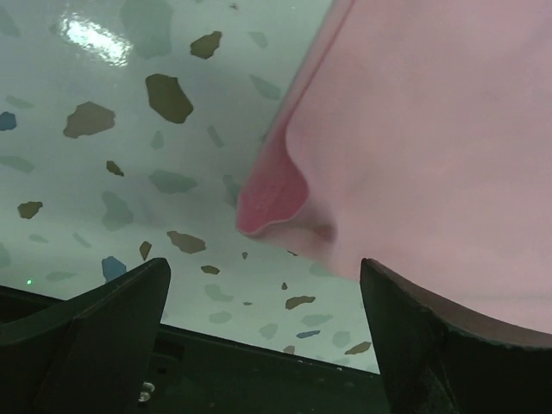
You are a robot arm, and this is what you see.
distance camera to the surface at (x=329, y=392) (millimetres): 268
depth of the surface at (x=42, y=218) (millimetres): 156
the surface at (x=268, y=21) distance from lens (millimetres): 126
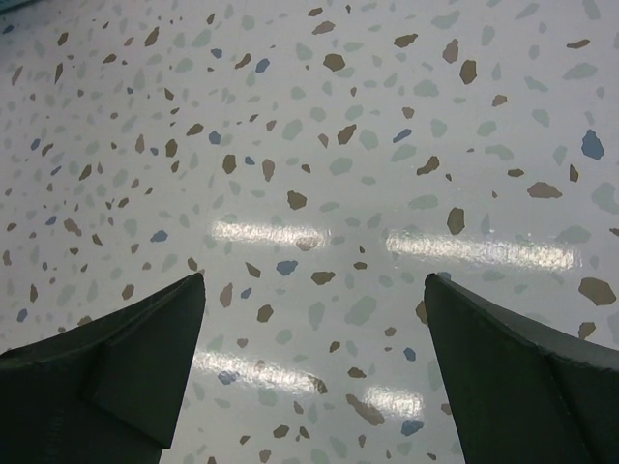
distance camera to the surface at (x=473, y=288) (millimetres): 265
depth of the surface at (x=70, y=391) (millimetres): 69
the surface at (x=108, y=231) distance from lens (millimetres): 379
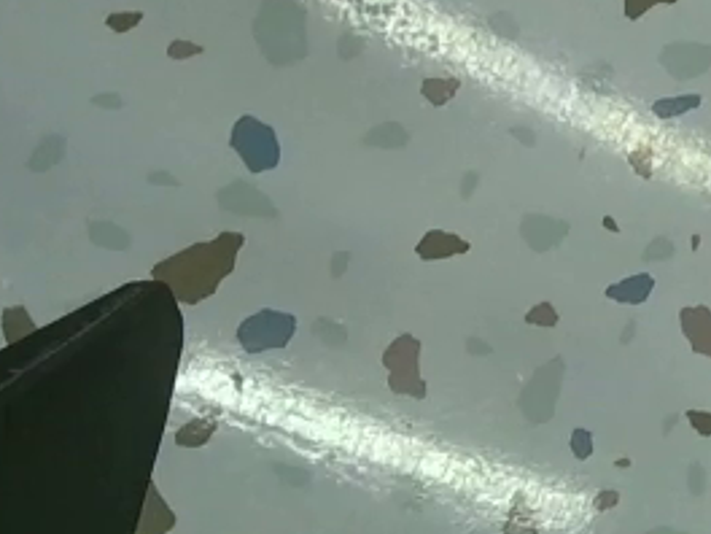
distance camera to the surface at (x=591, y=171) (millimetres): 306
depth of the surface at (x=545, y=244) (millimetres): 308
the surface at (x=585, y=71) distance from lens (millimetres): 300
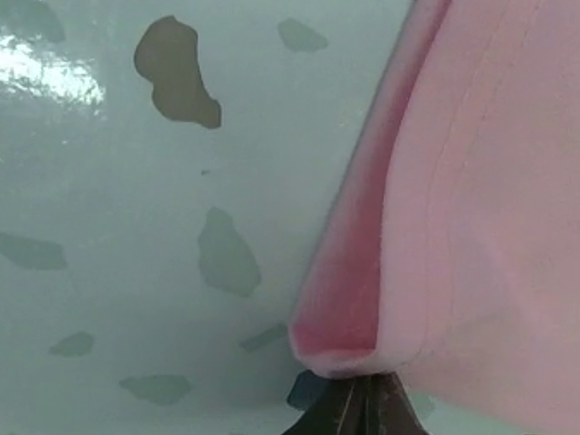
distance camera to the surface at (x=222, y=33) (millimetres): 119
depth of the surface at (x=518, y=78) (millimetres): 124
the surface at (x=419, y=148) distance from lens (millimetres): 127
